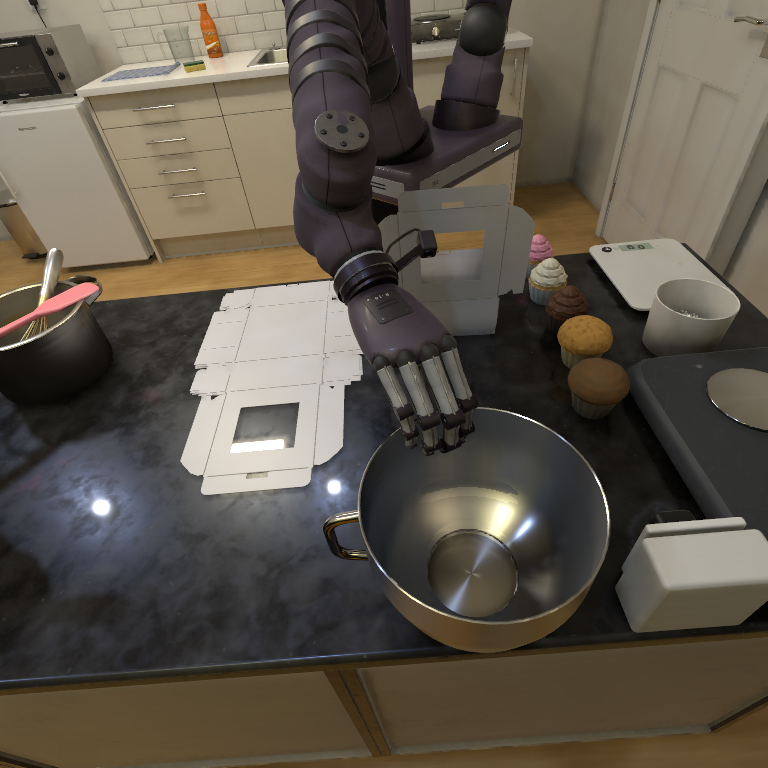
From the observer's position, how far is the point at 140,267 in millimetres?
2792

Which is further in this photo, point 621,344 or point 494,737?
point 494,737

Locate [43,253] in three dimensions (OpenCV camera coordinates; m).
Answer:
(-2.178, -0.835, 2.992)

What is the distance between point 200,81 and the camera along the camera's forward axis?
2.15 meters

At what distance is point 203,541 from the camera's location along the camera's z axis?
543 mm

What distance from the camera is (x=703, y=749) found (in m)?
0.98

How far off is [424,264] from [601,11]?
2.69 meters

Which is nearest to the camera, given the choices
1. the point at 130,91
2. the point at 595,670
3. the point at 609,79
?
the point at 595,670

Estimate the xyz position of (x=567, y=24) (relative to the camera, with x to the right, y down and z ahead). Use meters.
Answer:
(1.008, -1.974, 2.568)

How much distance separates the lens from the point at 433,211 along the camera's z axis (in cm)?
61.1

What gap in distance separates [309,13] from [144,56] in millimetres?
2872

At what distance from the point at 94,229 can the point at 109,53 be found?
0.96 m

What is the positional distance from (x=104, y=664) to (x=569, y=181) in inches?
138.07

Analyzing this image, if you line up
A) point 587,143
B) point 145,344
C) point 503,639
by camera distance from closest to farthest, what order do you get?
point 503,639, point 145,344, point 587,143

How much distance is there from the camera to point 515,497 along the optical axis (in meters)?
0.50

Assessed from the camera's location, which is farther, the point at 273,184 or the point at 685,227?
the point at 273,184

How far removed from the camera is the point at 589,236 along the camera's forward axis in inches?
102.09

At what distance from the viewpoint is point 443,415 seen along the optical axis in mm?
398

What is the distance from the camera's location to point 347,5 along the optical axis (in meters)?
0.46

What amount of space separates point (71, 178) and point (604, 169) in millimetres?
2910

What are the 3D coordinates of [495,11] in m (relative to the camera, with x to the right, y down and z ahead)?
(0.252, -0.842, 1.058)

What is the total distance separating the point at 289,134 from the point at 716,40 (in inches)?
70.19

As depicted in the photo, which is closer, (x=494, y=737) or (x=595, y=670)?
(x=595, y=670)
